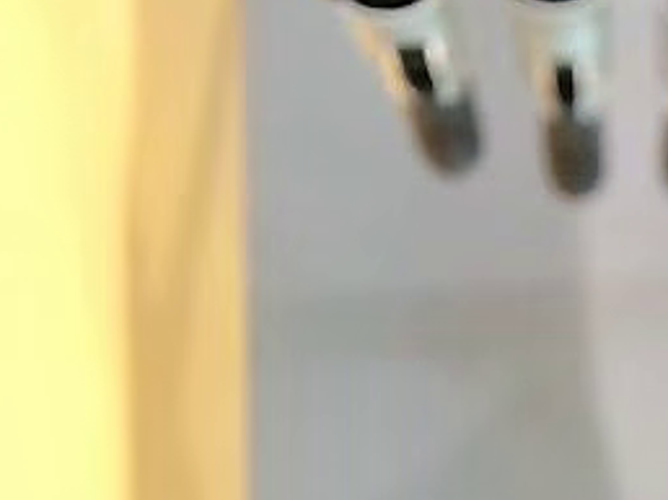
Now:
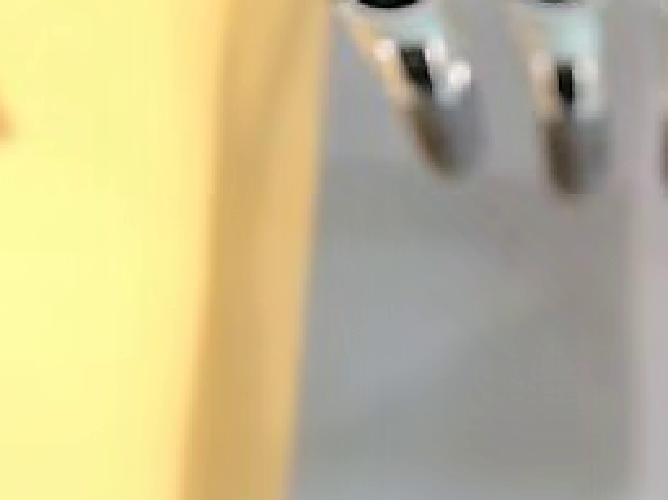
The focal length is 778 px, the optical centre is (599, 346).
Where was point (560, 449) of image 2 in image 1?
out of view
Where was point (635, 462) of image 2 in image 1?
out of view
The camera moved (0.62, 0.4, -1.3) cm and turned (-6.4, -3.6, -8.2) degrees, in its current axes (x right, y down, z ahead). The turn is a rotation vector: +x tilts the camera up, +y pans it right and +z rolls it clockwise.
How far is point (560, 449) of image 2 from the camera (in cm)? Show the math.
Same point in image 1: out of view, so can't triangulate
Depth ≈ 49.2 cm
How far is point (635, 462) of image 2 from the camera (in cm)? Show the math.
Same point in image 1: out of view, so can't triangulate
Depth ≈ 49.6 cm
